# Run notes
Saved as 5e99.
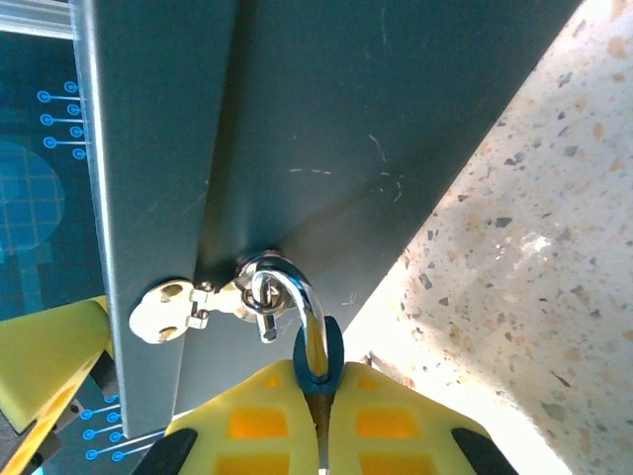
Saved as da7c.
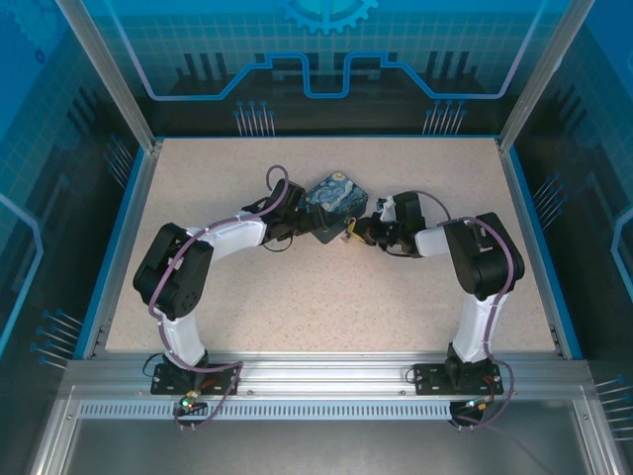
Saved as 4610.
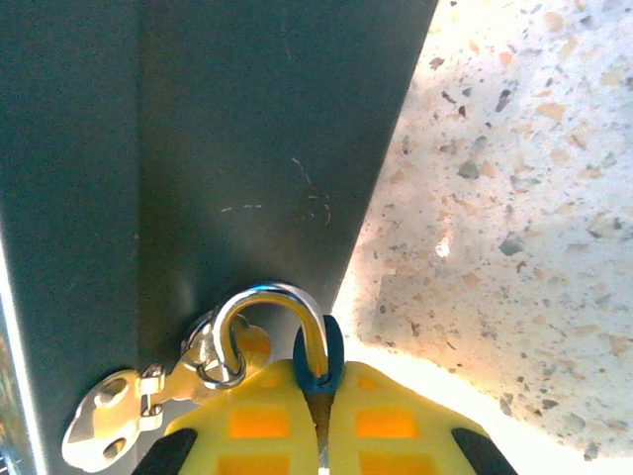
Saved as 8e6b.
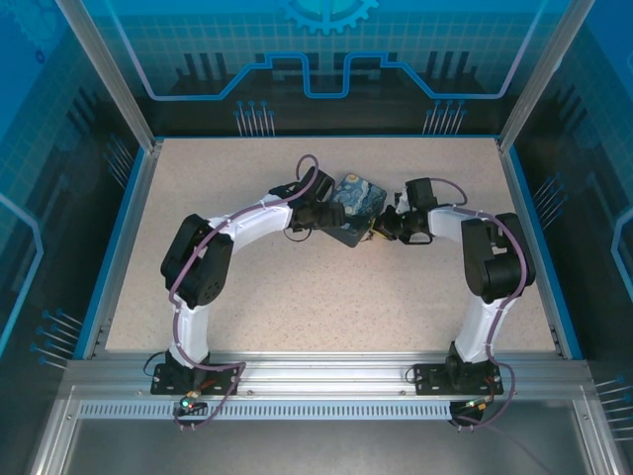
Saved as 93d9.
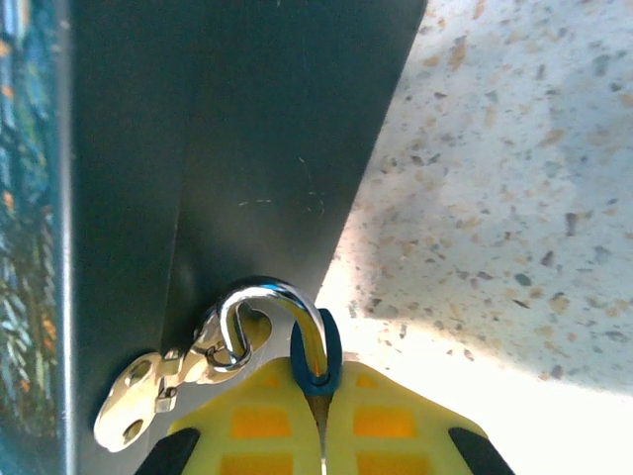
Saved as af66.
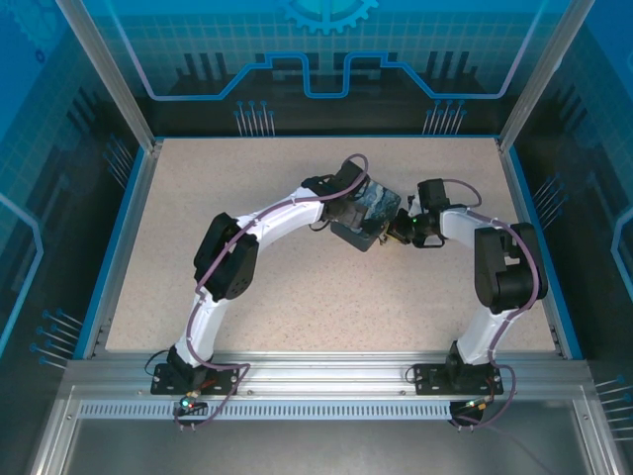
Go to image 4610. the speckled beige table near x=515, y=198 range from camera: 74 mm.
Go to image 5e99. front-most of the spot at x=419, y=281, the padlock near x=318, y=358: The padlock near x=318, y=358.
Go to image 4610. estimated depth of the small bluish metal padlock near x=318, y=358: 80 mm.
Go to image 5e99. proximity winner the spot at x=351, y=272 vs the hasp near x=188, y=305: The hasp near x=188, y=305.
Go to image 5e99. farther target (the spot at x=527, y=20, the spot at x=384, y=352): The spot at x=384, y=352.
